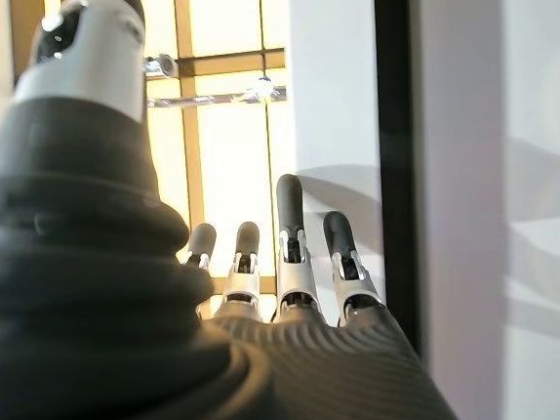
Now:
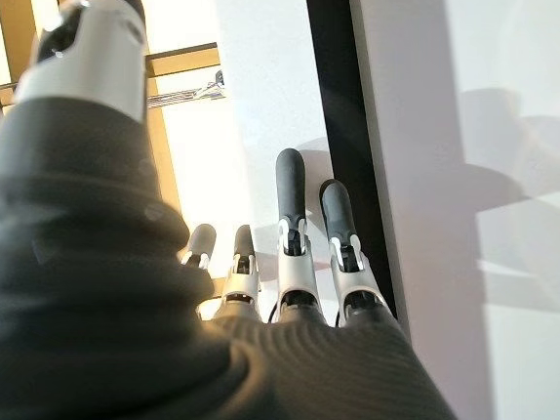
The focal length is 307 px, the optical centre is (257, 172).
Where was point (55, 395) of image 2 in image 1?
on the gripper
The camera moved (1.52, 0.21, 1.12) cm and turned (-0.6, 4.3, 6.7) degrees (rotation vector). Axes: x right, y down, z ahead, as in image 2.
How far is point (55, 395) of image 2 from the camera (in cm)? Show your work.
In image 1: it moves with the camera, so can't triangulate
Depth by eye ≈ 4.4 cm
